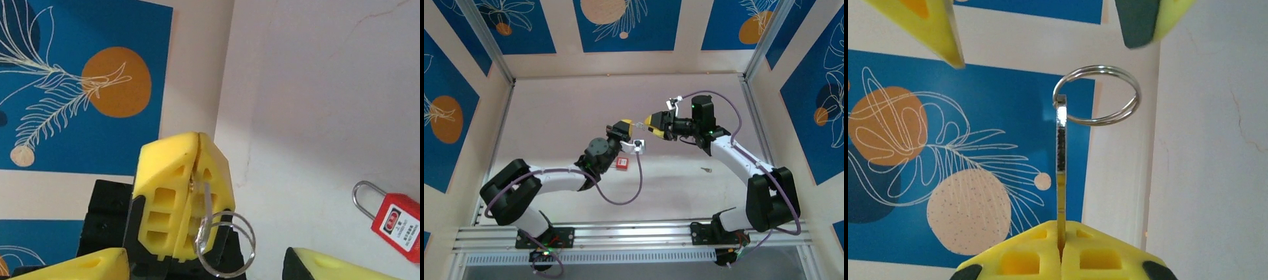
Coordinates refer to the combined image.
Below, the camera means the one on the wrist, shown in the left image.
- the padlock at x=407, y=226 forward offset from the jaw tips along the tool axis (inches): 4.7
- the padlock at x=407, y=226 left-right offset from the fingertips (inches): right by 6.3
